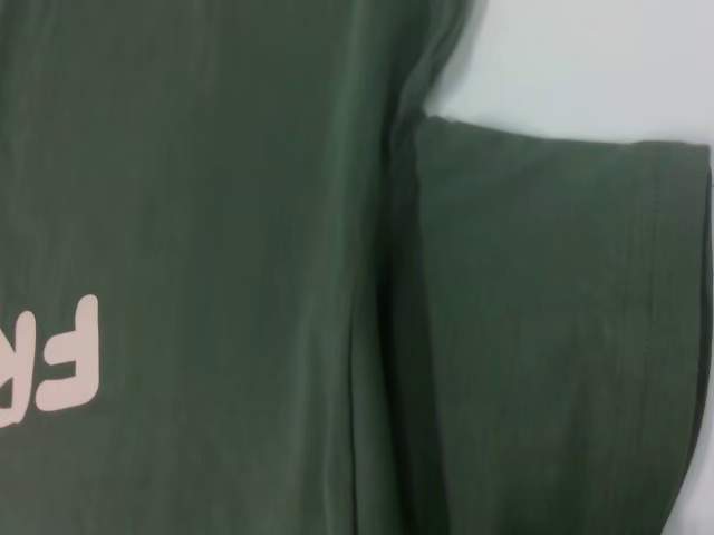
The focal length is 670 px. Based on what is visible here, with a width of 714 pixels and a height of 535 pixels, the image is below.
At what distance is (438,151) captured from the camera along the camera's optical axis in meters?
0.240

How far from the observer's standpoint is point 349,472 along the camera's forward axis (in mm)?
224

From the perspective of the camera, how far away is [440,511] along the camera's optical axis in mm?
209

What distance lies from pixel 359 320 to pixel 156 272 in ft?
0.321

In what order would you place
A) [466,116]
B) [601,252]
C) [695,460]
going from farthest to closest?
[466,116] > [601,252] > [695,460]

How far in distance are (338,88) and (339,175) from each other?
0.038m

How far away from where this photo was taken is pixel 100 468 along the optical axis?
0.267 meters

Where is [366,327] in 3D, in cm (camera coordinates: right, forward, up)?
(0.1, 23.3, -2.0)

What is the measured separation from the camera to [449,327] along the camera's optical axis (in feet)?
0.732

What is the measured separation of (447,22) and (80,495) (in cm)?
23.1

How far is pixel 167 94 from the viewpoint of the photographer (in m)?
0.305

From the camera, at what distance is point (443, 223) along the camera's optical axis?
0.233 metres

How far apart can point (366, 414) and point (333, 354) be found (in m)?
0.025

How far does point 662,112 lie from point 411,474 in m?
0.138

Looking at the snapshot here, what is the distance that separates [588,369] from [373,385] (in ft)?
0.225

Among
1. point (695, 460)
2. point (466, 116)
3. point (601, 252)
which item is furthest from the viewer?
point (466, 116)

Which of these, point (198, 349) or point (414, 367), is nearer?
point (414, 367)

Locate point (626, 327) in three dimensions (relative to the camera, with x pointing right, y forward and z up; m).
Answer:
(0.077, 0.200, -0.017)

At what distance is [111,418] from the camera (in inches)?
10.70

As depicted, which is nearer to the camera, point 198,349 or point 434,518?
point 434,518

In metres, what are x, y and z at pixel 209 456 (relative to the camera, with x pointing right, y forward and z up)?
(-0.056, 0.248, -0.068)

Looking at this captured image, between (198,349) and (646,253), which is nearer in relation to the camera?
(646,253)

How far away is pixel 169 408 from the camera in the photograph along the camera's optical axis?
0.261m
